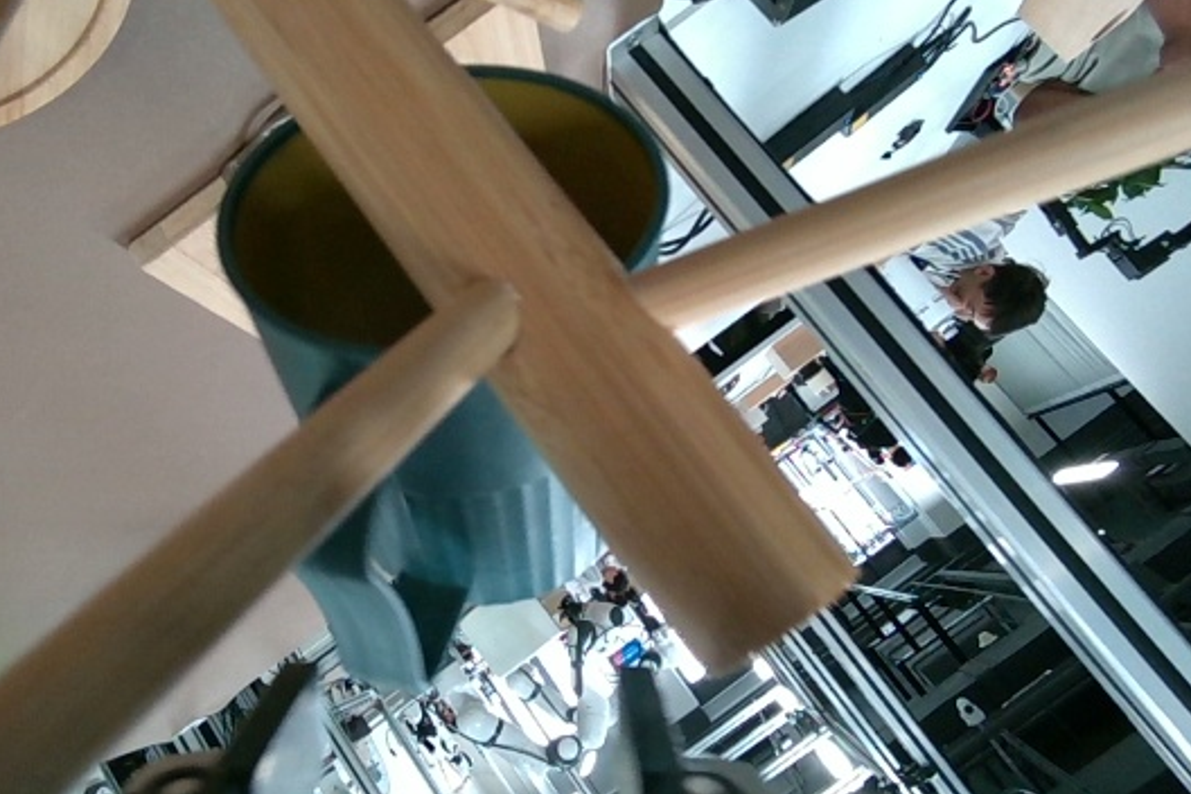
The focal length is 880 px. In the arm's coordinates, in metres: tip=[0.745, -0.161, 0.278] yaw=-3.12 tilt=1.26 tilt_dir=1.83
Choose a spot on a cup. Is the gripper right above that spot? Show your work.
Cup: pixel (472, 524)
Spot straight below the gripper: (415, 667)
Gap right in the image ≈ 0.023 m
Gap up in the image ≈ 0.014 m
Image right, in the arm's axes = (cos(yaw), sin(yaw)) = (cos(-3.12), sin(-3.12)) = (-1.000, -0.022)
Image up, in the arm's axes = (-sin(yaw), cos(yaw)) = (0.022, -1.000)
Move = gap right * image right + gap up * image up = 0.023 * (-1.000, -0.022) + 0.014 * (0.022, -1.000) = (-0.023, -0.015) m
Target = tip + move = (0.745, -0.161) + (-0.023, -0.015) = (0.722, -0.176) m
Length of the move = sqrt((-0.023)^2 + (-0.015)^2) = 0.027 m
Lined up (within 0.02 m)? 0.027 >= 0.02, so no
